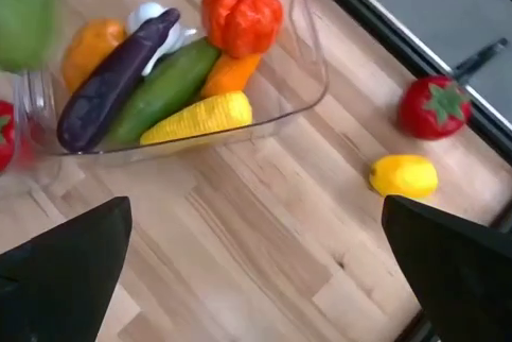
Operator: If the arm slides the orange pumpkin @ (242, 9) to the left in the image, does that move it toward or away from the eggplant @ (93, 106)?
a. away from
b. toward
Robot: b
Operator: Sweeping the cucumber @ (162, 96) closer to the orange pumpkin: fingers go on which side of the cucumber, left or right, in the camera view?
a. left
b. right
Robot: a
